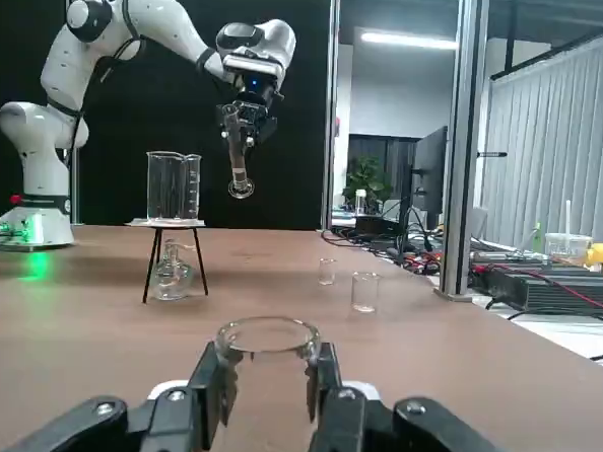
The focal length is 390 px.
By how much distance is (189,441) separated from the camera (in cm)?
8.3

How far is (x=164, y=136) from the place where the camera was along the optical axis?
5.837 feet

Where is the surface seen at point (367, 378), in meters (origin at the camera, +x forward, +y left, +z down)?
(0.418, -0.070, 0.162)

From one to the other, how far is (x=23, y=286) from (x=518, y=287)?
901 millimetres

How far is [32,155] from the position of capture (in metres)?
1.041

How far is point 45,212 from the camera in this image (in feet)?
3.503

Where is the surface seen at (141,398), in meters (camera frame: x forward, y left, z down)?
(0.354, 0.145, 0.157)

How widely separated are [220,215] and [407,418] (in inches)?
70.90

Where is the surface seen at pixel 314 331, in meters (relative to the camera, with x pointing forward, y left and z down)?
(0.146, -0.005, 0.039)

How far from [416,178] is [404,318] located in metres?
1.185

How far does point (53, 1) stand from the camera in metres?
1.562

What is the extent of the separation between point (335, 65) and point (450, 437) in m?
1.936

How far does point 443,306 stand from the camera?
706mm

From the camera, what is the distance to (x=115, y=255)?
3.407 ft

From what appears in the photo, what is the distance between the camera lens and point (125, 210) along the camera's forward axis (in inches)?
70.07

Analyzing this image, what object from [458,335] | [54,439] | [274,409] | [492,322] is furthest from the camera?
[492,322]

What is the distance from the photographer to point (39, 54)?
1567 millimetres

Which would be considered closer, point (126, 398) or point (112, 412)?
point (112, 412)

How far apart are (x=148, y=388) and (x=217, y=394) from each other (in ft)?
0.968

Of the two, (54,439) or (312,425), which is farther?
(312,425)

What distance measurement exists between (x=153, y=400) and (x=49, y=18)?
1.970 meters

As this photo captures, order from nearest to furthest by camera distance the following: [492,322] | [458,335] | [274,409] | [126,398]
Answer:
[274,409] < [126,398] < [458,335] < [492,322]

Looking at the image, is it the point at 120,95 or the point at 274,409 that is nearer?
the point at 274,409
